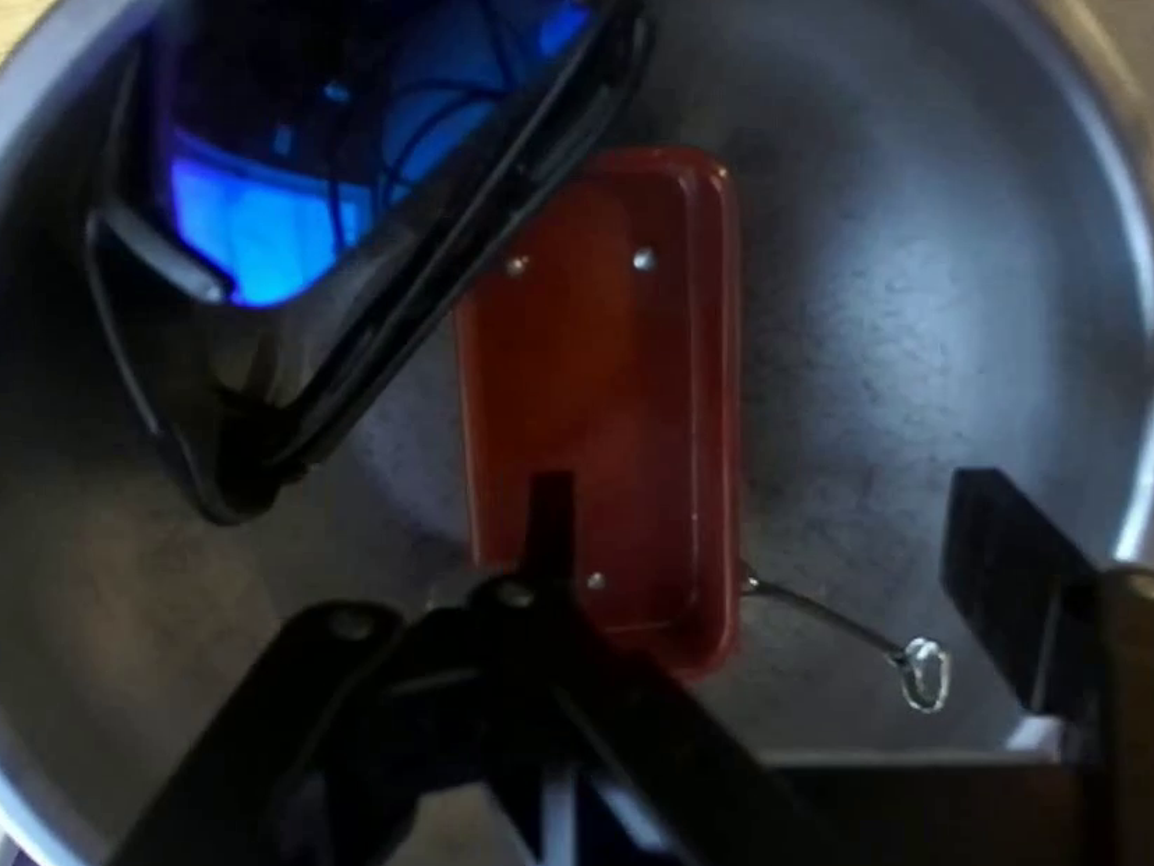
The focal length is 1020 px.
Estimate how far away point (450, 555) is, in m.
0.23
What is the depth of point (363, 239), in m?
0.13
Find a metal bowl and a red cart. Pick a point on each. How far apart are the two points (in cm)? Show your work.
Metal bowl: at (903, 255), depth: about 20.3 cm
Red cart: at (590, 393), depth: about 20.1 cm
Offset in the image plane: about 6.8 cm
Depth offset = 20.3 - 20.1 = 0.2 cm
Total distance = sqrt(offset in the image plane^2 + depth offset^2) = sqrt(6.8^2 + 0.2^2) = 6.8 cm
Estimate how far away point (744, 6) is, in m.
0.17
